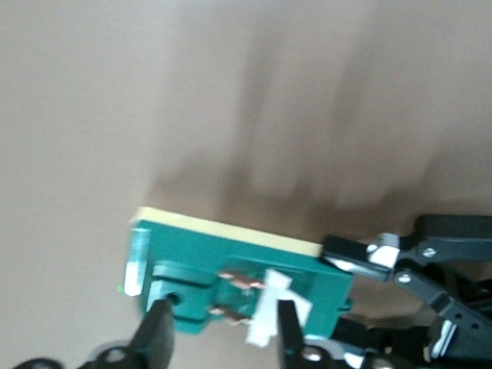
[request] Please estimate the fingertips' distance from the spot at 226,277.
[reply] 0.038 m.
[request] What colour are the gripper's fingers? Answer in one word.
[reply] Black
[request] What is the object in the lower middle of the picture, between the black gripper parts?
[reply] It is a green, box-like device with a pale yellow strip along its top edge and copper-coloured metal parts on its face.
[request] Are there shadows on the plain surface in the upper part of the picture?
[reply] Yes, dark, blurry shadows fall across the surface.
